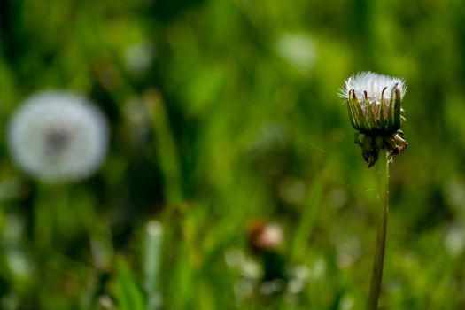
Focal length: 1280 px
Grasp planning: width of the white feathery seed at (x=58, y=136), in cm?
4.6 cm.
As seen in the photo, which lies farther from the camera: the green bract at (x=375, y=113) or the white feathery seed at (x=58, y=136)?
The white feathery seed.
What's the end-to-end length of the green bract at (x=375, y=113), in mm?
26 mm.
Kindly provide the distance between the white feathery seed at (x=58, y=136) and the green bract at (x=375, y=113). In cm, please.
26.6 cm.
